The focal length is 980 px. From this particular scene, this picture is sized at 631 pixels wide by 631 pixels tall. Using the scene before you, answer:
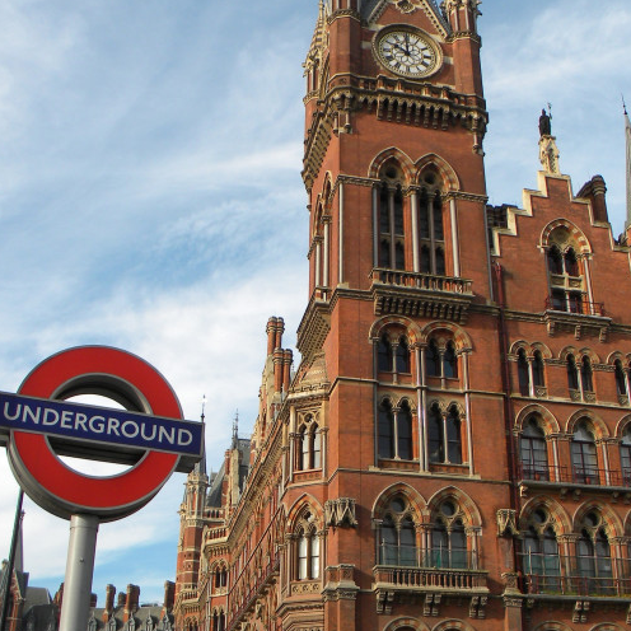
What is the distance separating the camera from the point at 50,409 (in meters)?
18.5

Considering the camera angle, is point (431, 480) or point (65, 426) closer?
point (65, 426)

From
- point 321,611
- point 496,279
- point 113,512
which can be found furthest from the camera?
point 496,279

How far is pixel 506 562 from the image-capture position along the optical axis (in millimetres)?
43641

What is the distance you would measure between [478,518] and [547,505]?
149 inches

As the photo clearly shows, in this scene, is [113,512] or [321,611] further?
[321,611]

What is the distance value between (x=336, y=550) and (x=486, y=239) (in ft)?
59.8

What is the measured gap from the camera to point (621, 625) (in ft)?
144

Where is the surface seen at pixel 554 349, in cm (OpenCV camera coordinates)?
(1196, 169, 4901)

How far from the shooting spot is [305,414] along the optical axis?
47195 millimetres

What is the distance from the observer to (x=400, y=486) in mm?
44008

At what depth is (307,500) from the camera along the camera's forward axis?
45.3 meters

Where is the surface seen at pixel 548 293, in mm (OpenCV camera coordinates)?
(12005, -1146, 50363)

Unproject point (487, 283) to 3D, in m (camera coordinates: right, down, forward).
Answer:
(8.70, -1.64, 49.49)

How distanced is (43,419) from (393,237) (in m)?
33.5

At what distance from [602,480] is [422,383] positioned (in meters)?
9.82

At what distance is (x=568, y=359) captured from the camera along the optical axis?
49.2m

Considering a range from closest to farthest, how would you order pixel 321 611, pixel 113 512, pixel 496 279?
pixel 113 512
pixel 321 611
pixel 496 279

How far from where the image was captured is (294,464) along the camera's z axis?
46.6m

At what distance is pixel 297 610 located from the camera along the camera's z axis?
43443 mm

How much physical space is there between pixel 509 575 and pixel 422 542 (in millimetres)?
4161

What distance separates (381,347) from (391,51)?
17.7 metres

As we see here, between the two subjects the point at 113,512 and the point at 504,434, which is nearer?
the point at 113,512
